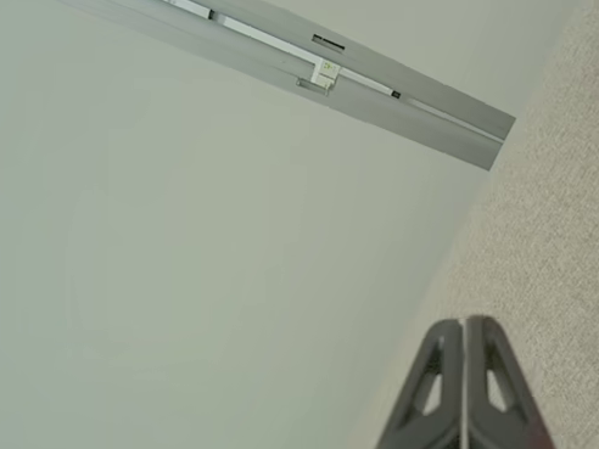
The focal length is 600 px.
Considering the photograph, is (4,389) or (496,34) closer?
(496,34)

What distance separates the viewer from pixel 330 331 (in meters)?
0.853

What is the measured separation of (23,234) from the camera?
79.3 centimetres

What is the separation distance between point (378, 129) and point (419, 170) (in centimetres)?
7.2

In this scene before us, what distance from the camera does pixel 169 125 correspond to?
0.731 metres

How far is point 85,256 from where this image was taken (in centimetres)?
80.5

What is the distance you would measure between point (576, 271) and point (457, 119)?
0.495 metres

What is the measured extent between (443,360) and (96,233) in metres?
0.746

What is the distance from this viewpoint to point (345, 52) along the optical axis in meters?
0.687

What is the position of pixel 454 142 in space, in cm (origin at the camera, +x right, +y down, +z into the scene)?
(18.7, -10.0, 71.9)

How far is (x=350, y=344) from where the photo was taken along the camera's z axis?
2.826 ft

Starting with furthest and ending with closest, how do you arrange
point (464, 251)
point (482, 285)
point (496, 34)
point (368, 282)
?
point (368, 282) → point (496, 34) → point (464, 251) → point (482, 285)

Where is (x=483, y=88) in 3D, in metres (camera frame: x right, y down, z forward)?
(0.215, -0.161, 0.692)

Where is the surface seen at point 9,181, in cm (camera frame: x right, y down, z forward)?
(-31.8, -4.4, 76.4)

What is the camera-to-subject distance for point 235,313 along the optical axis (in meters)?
0.840

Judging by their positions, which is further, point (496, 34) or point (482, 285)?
point (496, 34)

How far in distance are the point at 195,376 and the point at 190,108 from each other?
38.3 cm

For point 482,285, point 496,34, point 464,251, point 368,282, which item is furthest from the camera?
point 368,282

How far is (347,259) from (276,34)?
287mm

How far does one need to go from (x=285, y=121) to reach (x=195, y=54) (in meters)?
0.114

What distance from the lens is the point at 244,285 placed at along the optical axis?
0.821 meters

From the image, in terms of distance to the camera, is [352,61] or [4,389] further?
[4,389]

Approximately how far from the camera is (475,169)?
28.70 inches
